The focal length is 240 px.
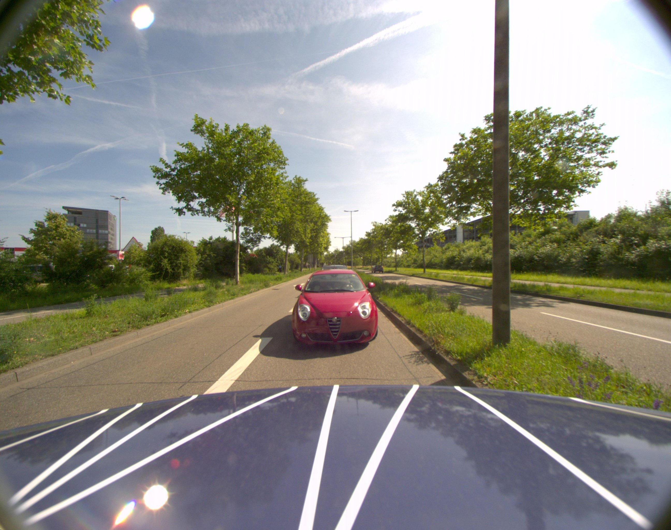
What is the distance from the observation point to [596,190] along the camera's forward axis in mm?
14007

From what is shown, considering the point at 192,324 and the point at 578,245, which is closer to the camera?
the point at 192,324

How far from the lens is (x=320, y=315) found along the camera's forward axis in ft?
14.0

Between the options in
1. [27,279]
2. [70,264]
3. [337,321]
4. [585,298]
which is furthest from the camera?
[70,264]

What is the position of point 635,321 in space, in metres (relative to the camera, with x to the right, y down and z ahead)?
(8.71, 1.58, 6.86)

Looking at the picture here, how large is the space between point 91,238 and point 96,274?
7.06ft

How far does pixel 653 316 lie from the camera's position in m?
7.11

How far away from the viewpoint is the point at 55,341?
4.90 meters

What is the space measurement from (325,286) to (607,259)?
25398 mm

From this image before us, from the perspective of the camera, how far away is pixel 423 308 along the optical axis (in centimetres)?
707

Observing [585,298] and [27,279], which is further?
[27,279]

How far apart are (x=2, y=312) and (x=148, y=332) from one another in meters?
8.49

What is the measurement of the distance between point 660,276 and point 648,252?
176cm

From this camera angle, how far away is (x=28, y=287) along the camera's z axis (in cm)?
1075

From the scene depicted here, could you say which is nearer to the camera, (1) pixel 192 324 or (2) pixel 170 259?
(1) pixel 192 324

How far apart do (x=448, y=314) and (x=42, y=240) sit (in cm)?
2730

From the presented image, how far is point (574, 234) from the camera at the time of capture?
27264 millimetres

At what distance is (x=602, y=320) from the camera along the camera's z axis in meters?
6.99

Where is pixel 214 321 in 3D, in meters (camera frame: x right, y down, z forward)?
(-3.87, 1.72, 7.47)

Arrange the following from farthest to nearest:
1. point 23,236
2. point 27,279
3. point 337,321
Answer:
point 23,236 > point 27,279 > point 337,321

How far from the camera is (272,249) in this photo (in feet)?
169

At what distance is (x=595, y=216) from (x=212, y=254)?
43897mm

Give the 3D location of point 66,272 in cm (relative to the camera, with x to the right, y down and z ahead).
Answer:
(-1408, 27, 1225)
